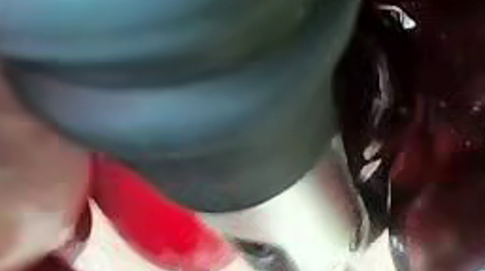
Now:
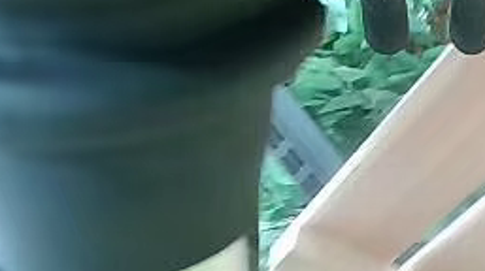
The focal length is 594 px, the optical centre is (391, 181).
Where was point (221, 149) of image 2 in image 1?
on the gripper
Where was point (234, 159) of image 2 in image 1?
on the gripper
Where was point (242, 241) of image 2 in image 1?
on the gripper
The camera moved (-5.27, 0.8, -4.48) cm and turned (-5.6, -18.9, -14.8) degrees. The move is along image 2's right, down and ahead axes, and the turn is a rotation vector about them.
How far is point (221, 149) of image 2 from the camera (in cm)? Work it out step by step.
Match in image 1: it moves with the camera, so can't triangulate
Depth ≈ 6.3 cm
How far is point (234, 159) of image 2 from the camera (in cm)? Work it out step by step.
Match in image 1: it moves with the camera, so can't triangulate
Depth ≈ 6.5 cm
